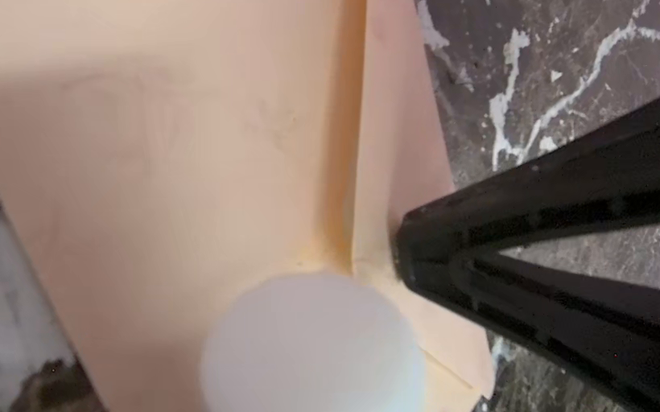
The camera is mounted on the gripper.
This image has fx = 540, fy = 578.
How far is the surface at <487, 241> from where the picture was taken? 11.2 cm
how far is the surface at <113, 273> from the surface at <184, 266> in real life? 1.4 cm
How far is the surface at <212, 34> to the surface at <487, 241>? 6.7 cm
